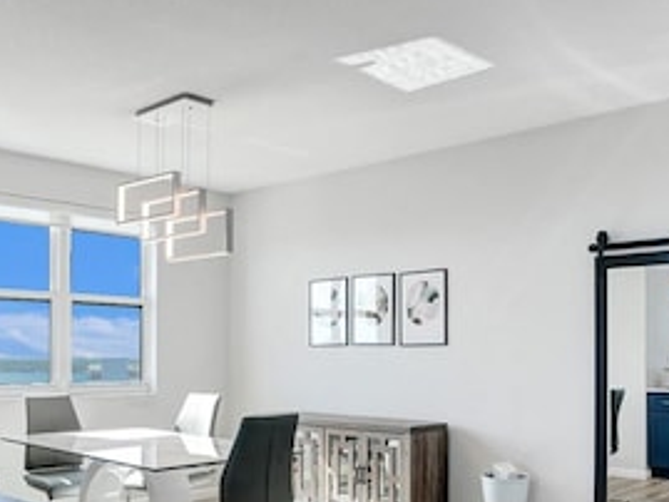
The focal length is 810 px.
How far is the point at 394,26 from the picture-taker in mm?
3552

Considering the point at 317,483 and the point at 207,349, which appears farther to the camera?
the point at 207,349

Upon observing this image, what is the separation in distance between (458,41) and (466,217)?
1888mm

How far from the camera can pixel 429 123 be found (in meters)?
5.01

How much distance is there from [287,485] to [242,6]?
2.17m

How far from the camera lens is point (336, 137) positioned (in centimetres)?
539

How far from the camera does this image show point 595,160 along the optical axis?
4768 millimetres

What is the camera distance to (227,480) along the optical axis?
3.66 meters

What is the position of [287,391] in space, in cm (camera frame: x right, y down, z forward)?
(-38, 116, 657)

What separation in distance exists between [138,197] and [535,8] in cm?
233

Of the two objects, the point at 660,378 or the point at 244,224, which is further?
the point at 244,224

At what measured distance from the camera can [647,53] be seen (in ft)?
12.4

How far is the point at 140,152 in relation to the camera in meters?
5.95

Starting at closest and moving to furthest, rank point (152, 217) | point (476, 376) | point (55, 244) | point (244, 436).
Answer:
1. point (244, 436)
2. point (152, 217)
3. point (476, 376)
4. point (55, 244)

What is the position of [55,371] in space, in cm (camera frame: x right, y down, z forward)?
(-205, 92, 613)

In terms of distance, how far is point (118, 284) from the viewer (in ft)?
21.8

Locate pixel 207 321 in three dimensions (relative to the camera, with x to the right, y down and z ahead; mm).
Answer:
(-1073, 628, 7026)

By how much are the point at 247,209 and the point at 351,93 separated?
285cm

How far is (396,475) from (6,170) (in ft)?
11.4

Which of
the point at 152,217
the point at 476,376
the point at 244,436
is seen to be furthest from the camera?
the point at 476,376

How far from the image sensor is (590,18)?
3.41 meters

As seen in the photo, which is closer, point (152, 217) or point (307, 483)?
point (152, 217)

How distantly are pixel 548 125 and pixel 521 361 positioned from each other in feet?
4.82
